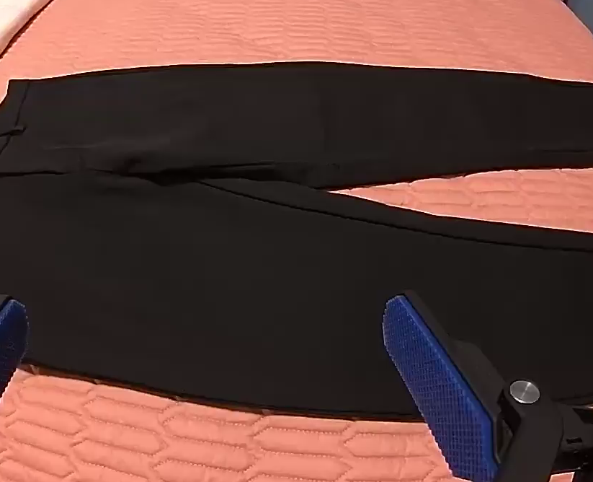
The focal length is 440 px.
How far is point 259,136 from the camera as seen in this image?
0.408m

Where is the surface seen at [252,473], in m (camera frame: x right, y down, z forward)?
(-0.019, 0.138, 0.239)

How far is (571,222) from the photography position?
1.202ft

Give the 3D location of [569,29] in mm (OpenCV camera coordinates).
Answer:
(533, -353, 650)

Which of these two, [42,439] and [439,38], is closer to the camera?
[42,439]

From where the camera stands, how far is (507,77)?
51.1 cm

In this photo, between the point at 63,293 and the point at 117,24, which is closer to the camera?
the point at 63,293

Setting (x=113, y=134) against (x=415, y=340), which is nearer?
(x=415, y=340)

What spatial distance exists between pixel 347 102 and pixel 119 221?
0.259 metres

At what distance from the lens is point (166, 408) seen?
0.259m

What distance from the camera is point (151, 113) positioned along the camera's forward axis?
427 mm

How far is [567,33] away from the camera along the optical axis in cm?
63.6

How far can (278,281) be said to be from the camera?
32.1 cm

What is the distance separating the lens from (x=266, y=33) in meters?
0.547

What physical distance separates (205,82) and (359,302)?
303mm

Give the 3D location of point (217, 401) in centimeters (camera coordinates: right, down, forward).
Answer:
(-4.5, 10.2, 26.6)

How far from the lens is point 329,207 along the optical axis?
14.35 inches

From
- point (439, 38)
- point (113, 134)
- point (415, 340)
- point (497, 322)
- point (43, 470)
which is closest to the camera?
point (415, 340)

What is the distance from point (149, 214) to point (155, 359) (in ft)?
0.421

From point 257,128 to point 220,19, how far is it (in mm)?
270

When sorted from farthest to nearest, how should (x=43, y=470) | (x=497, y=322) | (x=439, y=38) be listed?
(x=439, y=38)
(x=497, y=322)
(x=43, y=470)

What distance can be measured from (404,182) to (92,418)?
312mm

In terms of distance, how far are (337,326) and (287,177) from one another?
0.147 metres
